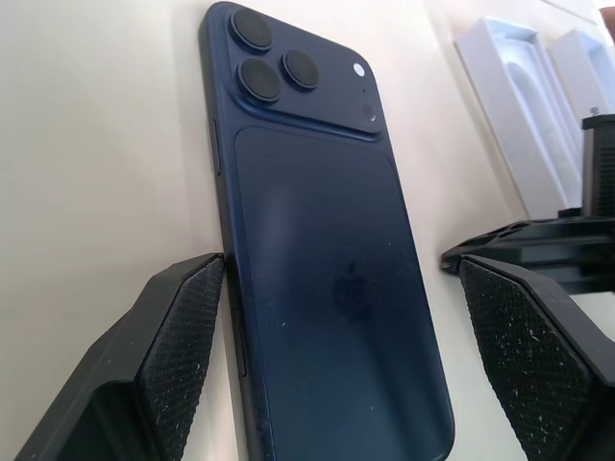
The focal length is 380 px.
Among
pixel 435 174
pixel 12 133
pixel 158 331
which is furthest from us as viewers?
pixel 435 174

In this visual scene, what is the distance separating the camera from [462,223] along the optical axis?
0.602 ft

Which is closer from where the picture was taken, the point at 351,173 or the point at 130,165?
the point at 130,165

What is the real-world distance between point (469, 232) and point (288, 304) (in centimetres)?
12.0

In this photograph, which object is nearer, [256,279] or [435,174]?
[256,279]

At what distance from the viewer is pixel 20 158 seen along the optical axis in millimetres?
84

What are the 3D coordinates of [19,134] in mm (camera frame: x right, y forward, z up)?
(-66, 86, 23)

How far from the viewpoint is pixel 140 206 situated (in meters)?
0.095

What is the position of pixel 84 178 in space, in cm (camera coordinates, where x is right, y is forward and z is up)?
(-5.4, 9.1, 1.3)

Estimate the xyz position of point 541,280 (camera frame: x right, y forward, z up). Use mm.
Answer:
(47, 75, -10)

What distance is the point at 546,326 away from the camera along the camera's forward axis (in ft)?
0.216

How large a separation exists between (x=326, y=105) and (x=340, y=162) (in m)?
0.022

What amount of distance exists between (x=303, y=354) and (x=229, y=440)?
27 mm

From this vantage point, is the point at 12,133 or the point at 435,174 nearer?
the point at 12,133

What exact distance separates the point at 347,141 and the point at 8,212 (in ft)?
0.332

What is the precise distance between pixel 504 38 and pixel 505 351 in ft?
0.854

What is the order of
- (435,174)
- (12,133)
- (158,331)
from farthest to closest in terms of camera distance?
(435,174)
(12,133)
(158,331)

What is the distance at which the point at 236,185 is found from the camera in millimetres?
106

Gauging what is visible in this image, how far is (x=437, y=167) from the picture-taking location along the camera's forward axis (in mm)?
185

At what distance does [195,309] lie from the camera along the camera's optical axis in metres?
0.080

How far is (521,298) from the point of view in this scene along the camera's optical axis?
74 mm

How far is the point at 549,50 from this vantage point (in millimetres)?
334

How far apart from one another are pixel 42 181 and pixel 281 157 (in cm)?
6.2
